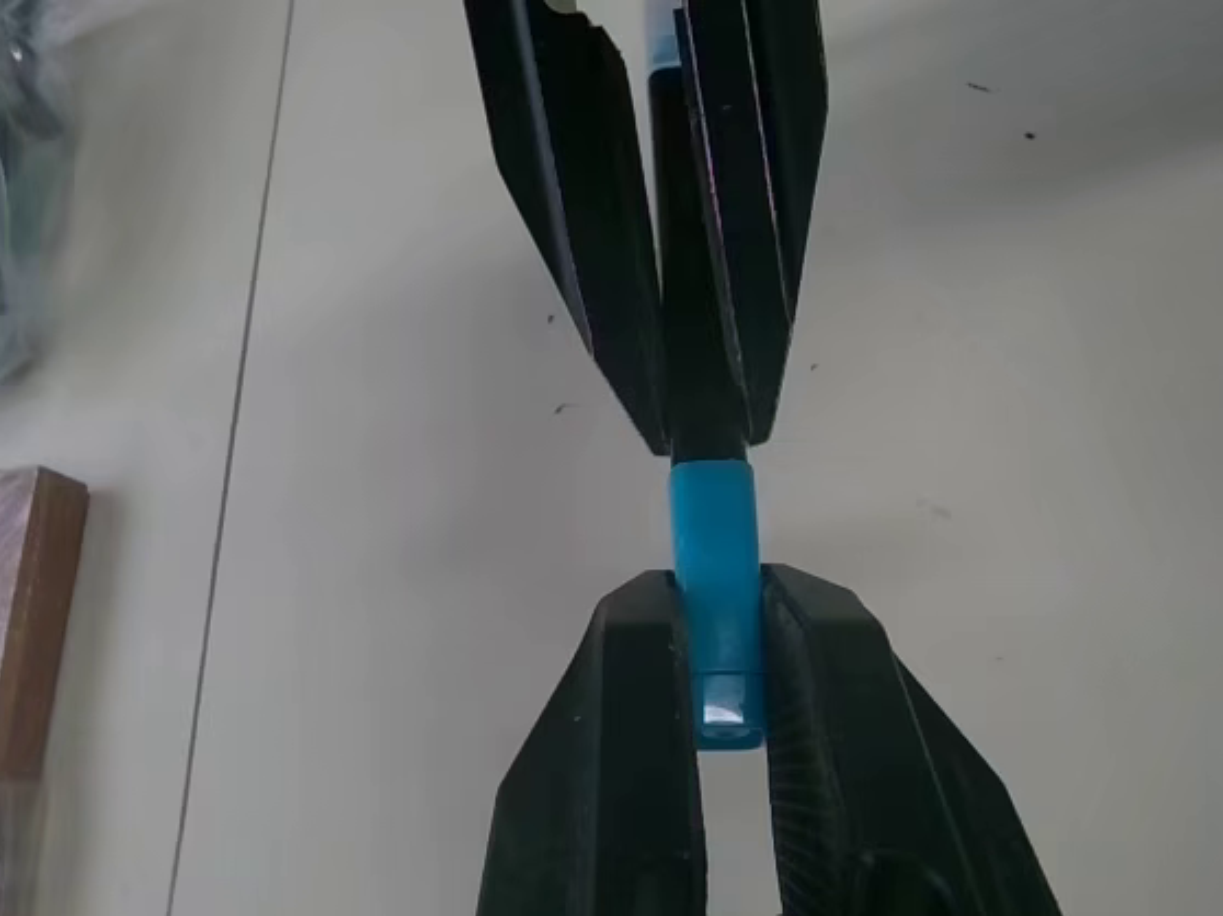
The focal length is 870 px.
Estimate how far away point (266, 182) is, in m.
0.28
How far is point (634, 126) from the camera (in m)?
0.10
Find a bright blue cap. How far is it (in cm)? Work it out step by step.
Location: (715, 527)
Opposite edges: (710, 460), (727, 747)
Size in pixels = sqrt((727 - 710)^2 + (747 - 460)^2) = 288 px
Actual size: about 3.3 cm
Depth = focal length * actual size / size in pixels = 870 * 3.3 / 288 = 10.0 cm
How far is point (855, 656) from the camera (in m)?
0.08
